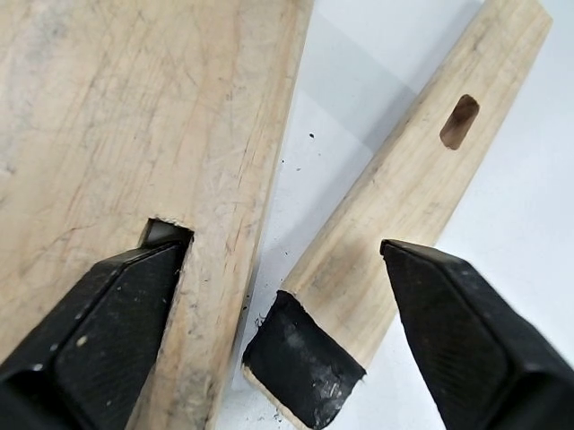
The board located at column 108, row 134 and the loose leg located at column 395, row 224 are 11.0 centimetres apart.
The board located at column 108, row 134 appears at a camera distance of 9.4 centimetres.
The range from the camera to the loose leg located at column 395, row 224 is 10.9 centimetres.
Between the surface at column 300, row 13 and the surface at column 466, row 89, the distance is 8.0 centimetres.
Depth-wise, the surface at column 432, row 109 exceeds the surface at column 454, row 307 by 5.7 centimetres.
